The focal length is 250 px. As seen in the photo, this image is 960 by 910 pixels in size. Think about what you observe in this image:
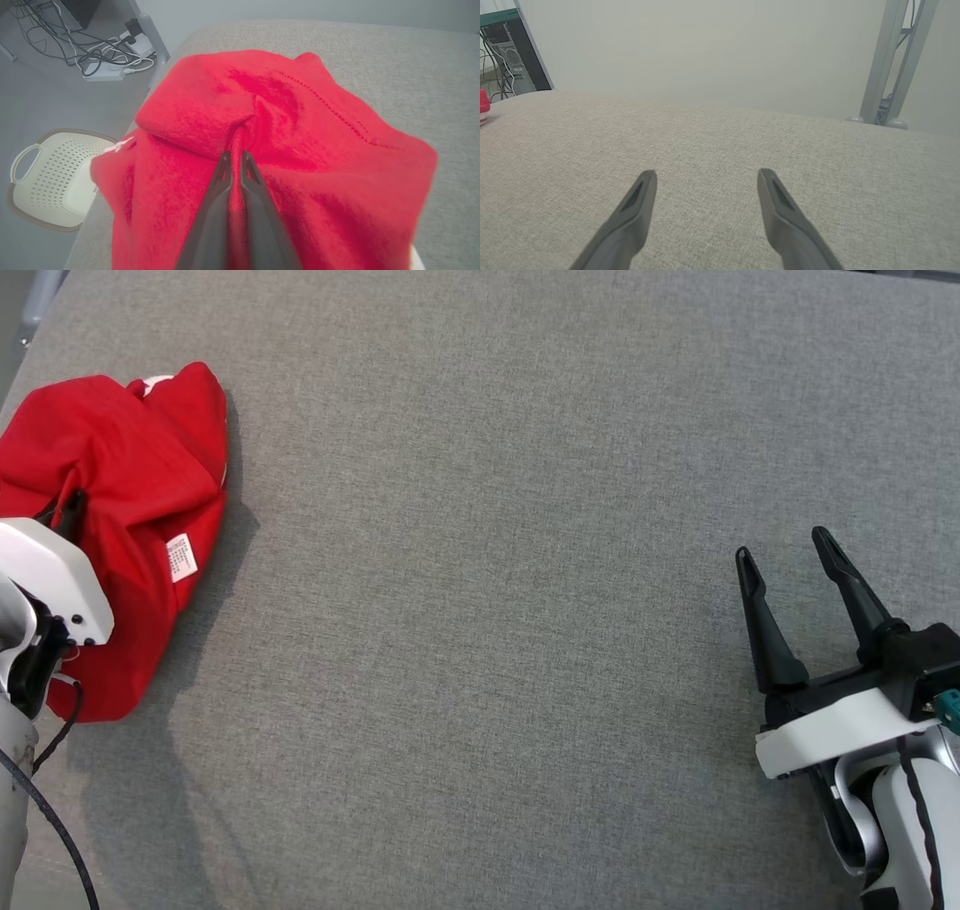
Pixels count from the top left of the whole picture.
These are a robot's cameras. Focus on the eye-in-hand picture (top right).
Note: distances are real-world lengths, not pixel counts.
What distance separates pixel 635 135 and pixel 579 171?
0.216ft

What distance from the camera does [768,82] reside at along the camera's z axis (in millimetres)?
561

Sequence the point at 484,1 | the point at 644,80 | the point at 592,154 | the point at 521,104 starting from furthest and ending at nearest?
1. the point at 484,1
2. the point at 644,80
3. the point at 521,104
4. the point at 592,154

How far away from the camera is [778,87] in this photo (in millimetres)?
557

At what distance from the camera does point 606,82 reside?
0.754 metres

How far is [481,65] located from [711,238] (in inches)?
103.59

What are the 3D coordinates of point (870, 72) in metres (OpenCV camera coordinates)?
(0.271, -0.113, 0.480)

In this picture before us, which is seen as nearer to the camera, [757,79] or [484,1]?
[757,79]

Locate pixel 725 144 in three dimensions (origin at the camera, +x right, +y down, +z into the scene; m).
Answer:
(0.004, 0.008, 0.221)

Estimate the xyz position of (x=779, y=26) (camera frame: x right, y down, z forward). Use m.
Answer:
(0.111, -0.204, 0.500)

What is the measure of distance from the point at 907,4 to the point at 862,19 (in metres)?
0.064

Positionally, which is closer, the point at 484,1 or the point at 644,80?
the point at 644,80

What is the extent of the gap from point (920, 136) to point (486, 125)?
0.481 metres

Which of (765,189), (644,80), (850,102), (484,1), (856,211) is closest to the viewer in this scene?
(765,189)

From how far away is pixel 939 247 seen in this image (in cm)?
12.1

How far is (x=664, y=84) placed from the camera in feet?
2.201

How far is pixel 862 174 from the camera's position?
0.573 feet

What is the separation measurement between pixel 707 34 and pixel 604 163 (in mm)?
438

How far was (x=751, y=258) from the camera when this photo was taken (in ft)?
0.394

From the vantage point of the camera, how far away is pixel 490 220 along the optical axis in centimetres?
15.2

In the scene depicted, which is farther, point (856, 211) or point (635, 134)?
point (635, 134)

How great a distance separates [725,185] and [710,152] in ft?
0.145

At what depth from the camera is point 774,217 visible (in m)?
0.081
